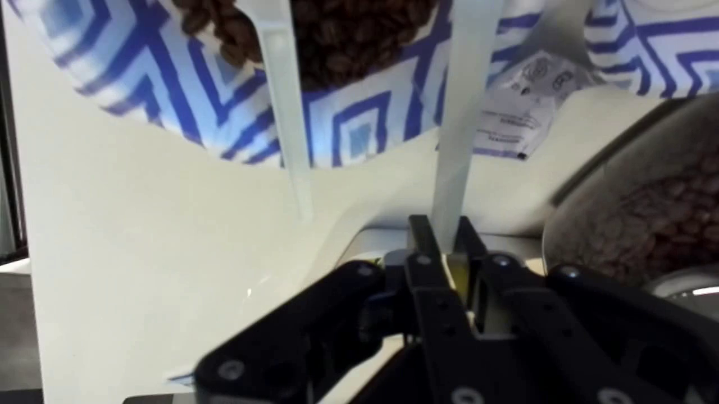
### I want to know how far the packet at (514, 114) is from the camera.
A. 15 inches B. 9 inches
B

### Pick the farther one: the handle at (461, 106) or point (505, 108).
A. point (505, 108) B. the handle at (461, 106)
A

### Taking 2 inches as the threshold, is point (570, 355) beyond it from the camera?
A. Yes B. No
A

